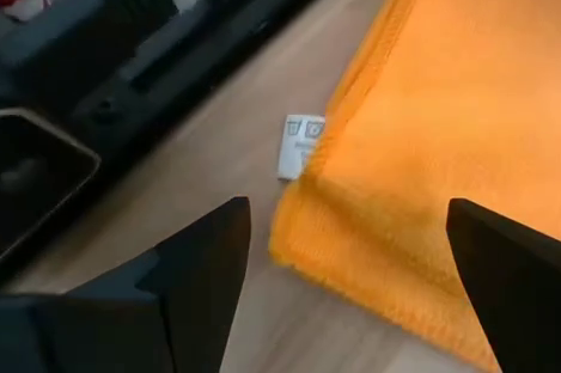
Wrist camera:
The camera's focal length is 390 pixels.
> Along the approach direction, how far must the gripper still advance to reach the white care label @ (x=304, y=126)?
0.03 m ahead.
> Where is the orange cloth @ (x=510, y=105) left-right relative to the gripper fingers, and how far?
0.06 m right, more or less.
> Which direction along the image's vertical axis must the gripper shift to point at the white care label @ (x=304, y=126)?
Head up to aim at the white care label @ (x=304, y=126).
